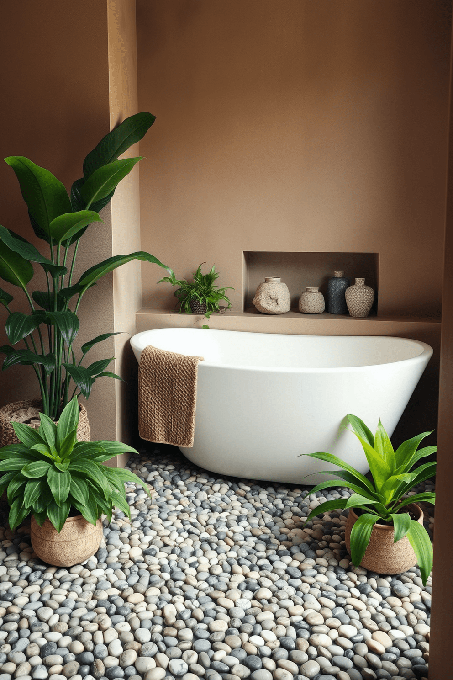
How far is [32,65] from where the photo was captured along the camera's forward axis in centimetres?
262

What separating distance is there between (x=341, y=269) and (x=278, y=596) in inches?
80.9

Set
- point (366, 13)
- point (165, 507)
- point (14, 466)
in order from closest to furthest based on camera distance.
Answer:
point (14, 466)
point (165, 507)
point (366, 13)

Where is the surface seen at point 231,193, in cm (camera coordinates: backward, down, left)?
(-331, -84, -3)

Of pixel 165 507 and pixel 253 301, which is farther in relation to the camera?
pixel 253 301

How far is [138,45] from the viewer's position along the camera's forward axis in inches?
127

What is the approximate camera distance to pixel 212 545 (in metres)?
2.25

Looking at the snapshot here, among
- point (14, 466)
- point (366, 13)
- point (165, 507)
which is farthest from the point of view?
point (366, 13)

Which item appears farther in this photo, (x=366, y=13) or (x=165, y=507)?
(x=366, y=13)

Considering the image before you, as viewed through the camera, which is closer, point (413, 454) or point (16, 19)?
point (413, 454)

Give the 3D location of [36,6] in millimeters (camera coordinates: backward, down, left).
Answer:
(-2580, -1501, 854)

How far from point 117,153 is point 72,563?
1627 millimetres

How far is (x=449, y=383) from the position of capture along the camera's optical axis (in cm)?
124

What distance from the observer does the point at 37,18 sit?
102 inches

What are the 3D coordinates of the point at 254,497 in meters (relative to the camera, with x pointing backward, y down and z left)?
(-2.63, 0.72, -0.13)

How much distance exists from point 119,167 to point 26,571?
1.55 meters

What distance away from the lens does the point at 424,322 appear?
301 cm

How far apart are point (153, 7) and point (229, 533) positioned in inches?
110

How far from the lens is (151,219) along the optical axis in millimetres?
3387

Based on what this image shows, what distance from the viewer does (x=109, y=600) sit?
1.92m

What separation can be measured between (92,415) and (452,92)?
7.21 ft

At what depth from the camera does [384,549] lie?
2.02 m

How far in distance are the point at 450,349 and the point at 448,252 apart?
0.72 feet
